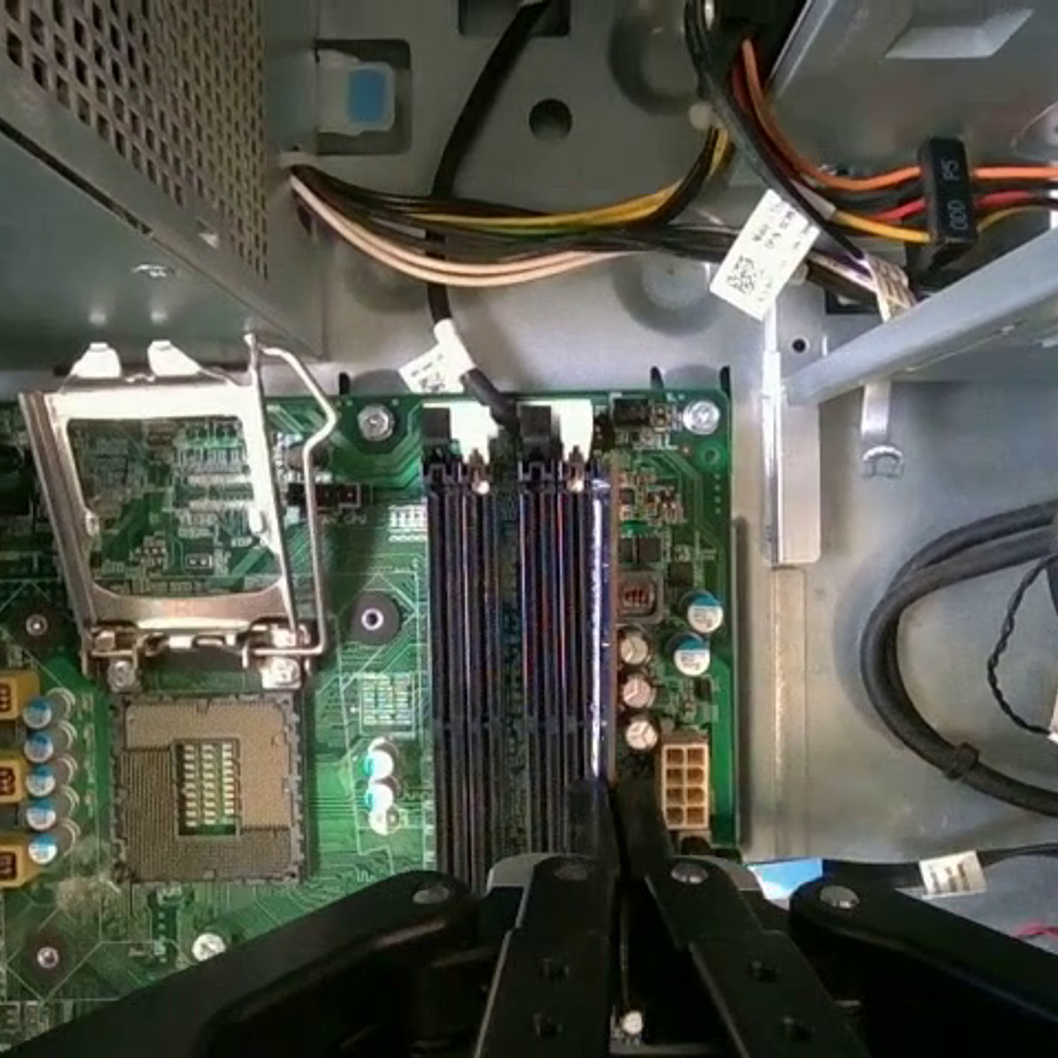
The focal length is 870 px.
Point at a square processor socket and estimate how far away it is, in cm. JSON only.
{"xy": [206, 765], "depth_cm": 19.2}
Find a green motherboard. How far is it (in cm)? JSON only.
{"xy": [62, 838], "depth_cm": 19.0}
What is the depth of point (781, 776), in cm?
20.8
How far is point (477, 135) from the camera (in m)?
0.201
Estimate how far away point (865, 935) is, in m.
0.098
